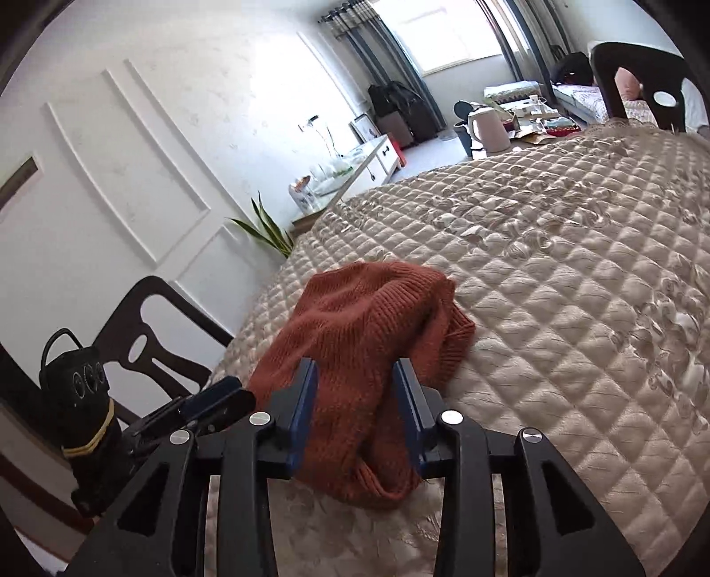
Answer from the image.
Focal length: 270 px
How far would I have to move to get from the surface at (x=469, y=289) to the surface at (x=421, y=86) in a straight line?
[A] 5.86 m
[B] 4.09 m
Answer:
B
How far does the surface at (x=421, y=86) lie from the point of view of this shot?
[A] 2.91 m
[B] 5.50 m
Answer:
A
I'd like the distance from the camera to the surface at (x=249, y=357).
[A] 0.23 m
[B] 0.33 m
Answer:
B
Are the camera and the surface at (x=469, y=289) separated by more than 0.3 m?
[A] Yes
[B] No
Answer:
B
So how far away from us is the surface at (x=337, y=199) in this picture?
[A] 0.47 m
[B] 0.92 m
[C] 1.78 m
Answer:
C
Need depth of the surface at (x=203, y=290) from the camera.
[A] 1.34 m
[B] 0.70 m
[C] 2.56 m
[D] 0.37 m
Answer:
A
Judging from the image, how far is the surface at (x=249, y=357) from the surface at (x=337, y=199)?
[A] 0.38 m
[B] 3.40 m
[C] 0.79 m
[D] 1.64 m
Answer:
D
